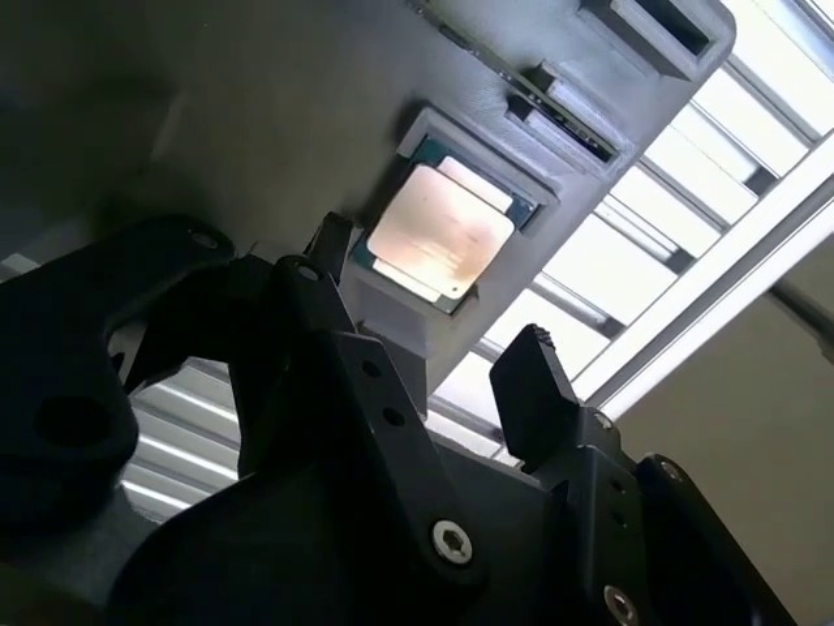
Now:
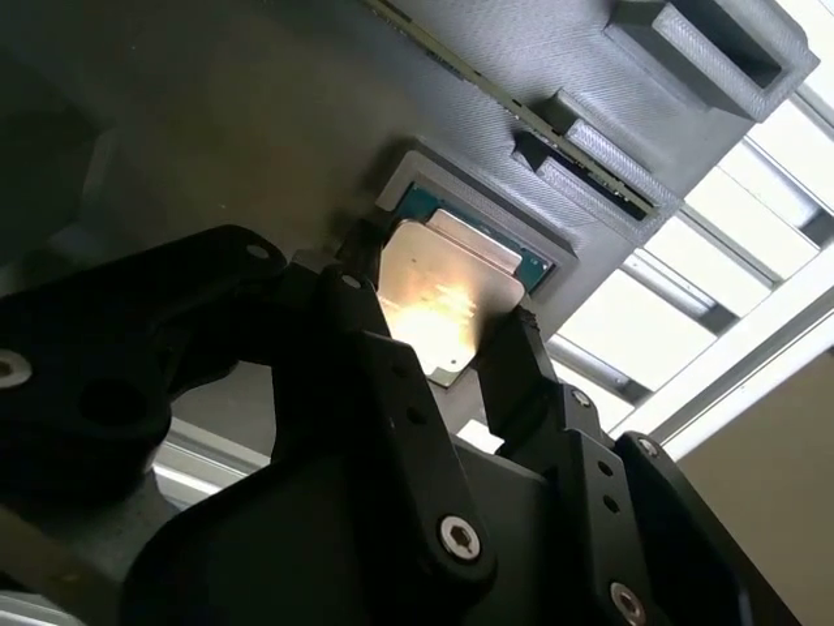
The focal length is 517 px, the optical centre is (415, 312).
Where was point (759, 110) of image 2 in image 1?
[693, 72]
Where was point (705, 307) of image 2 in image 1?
[667, 251]
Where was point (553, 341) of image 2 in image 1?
[539, 282]
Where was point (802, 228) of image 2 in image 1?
[745, 183]
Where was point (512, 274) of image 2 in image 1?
[505, 213]
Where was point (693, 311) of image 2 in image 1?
[658, 254]
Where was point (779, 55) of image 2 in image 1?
[707, 29]
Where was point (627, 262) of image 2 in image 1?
[600, 209]
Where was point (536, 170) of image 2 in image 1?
[524, 126]
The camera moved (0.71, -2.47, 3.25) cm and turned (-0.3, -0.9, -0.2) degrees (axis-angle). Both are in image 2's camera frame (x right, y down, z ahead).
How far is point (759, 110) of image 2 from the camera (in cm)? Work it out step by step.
In image 1: (693, 72)
Lens distortion: small
Corrected for the turn = (693, 72) rotated by (0.3, 0.9, 0.2) degrees = (705, 68)
Parallax in x = 705 - 759 = -54 px
Pixels from centre = 705 - 415 = 290 px
Depth = (focal length × move right - pixels from centre × move ahead) / parallax = (517 × 0.71 - 290 × 3.25) / (-54) = (367.07 - 942.5) / (-54) = -575.43 / (-54) = 10.7 cm
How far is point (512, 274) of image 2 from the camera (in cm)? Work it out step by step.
In image 1: (505, 213)
Lens distortion: small
Corrected for the turn = (505, 213) rotated by (0.3, 0.9, 0.2) degrees = (514, 210)
Parallax in y = 210 - 274 = -64 px
Pixels from centre = 210 - 312 = -102 px
Depth = (focal length × move down - pixels from centre × move ahead) / parallax = (517 × (-2.47) - (-102) × 3.25) / (-64) = (-1276.99 - (-331.5)) / (-64) = -945.49 / (-64) = 14.8 cm
